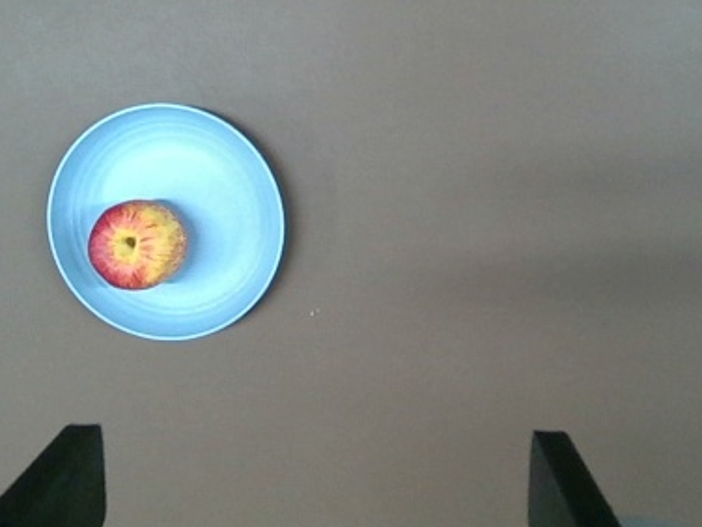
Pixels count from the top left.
the apple seen at x=137, y=238 sideways correction - Left by 17 centimetres
the apple seen at x=137, y=238 forward offset from the gripper tips along the approach axis - 40 centimetres
